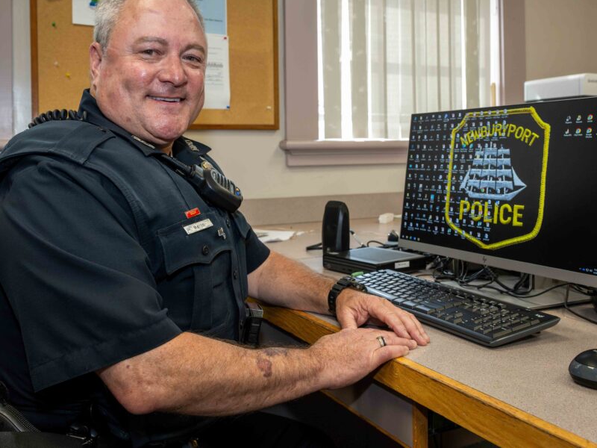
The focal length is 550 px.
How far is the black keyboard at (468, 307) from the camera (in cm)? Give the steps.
Endpoints: (353, 277), (542, 331)
Actual size ≈ 32.4 cm
Size in pixels = √((542 − 353)² + (331 − 277)²) = 197 px
Depth = focal length × actual size / size in pixels = 550 × 32.4 / 197 = 90.5 cm
